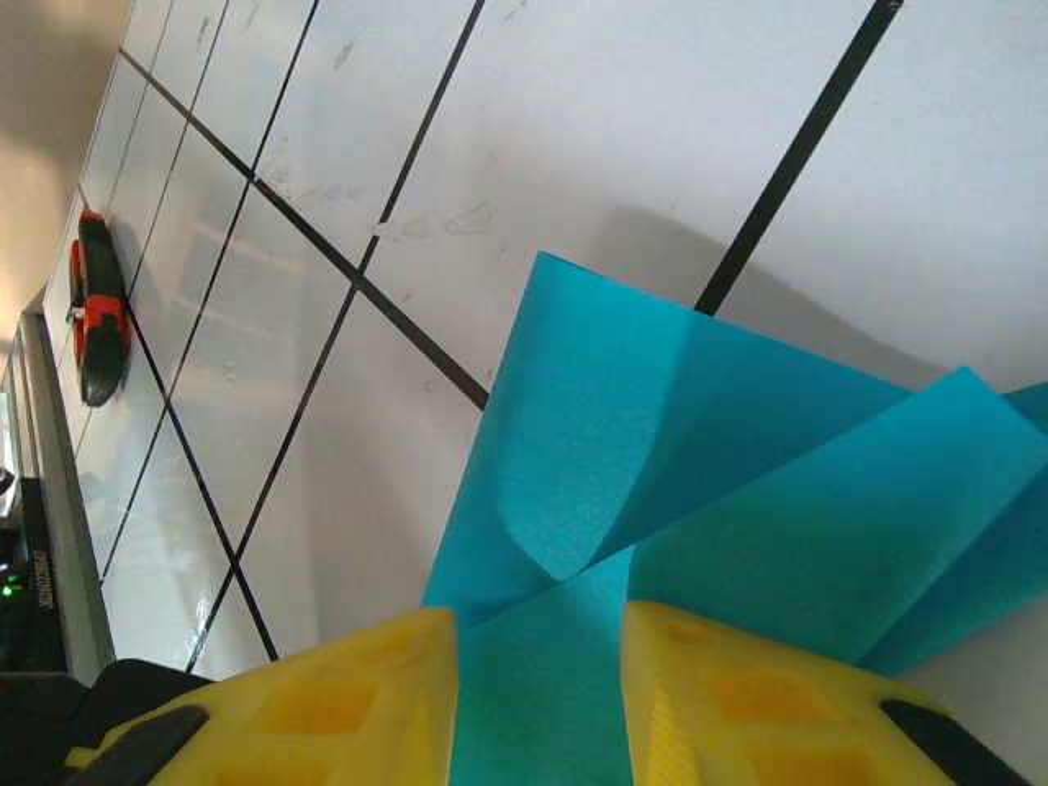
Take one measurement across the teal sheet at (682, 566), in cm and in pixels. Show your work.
Physical span ≈ 7.2 cm
Edge pixels: (454, 507), (960, 639)
Apparent span = √((960 − 454)² + (639 − 507)²) = 523 px
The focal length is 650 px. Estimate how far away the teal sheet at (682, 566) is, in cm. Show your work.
Depth = focal length × physical span ÷ apparent span = 650 × 7.2 ÷ 523 = 8.9 cm
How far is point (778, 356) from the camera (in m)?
0.085
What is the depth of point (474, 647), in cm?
10.7
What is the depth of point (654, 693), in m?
0.071
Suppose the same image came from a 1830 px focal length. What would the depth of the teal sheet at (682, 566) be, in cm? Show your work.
Depth = focal length × physical span ÷ apparent span = 1830 × 7.2 ÷ 523 = 25.2 cm
